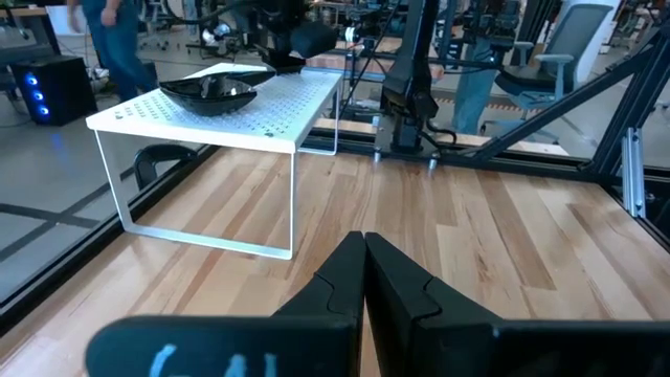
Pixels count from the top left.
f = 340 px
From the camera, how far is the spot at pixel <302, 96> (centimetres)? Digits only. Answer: 46.8
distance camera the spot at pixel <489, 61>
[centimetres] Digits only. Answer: 154.5
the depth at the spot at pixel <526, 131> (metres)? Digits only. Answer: 0.608
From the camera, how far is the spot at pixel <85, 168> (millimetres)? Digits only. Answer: 2340
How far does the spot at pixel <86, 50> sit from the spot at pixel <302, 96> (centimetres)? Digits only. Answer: 437.4
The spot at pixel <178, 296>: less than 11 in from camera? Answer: No
